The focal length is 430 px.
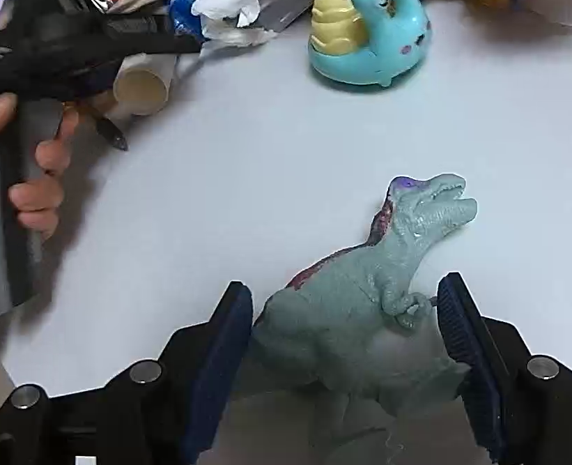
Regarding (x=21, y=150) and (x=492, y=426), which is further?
(x=21, y=150)

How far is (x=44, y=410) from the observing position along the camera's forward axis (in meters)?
0.075

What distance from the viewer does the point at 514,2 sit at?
190 millimetres

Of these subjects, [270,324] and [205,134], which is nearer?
[270,324]

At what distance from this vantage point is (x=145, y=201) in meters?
0.228

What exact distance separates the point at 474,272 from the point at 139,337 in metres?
0.141

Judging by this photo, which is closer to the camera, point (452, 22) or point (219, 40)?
point (452, 22)

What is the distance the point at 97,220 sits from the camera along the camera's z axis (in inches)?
9.25

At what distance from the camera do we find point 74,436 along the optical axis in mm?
75

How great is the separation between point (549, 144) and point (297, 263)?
11.5 centimetres

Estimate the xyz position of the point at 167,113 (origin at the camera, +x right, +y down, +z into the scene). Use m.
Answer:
(-0.080, -0.076, 0.269)

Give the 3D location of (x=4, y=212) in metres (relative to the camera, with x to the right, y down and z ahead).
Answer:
(-0.135, -0.005, 0.174)

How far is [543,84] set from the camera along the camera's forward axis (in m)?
0.165

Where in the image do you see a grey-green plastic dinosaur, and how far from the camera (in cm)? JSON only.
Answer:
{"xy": [377, 307], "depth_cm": 13.4}

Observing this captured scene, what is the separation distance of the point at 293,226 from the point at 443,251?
6.3cm

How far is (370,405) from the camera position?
119mm

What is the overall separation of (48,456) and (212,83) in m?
0.246

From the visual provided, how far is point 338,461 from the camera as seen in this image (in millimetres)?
114
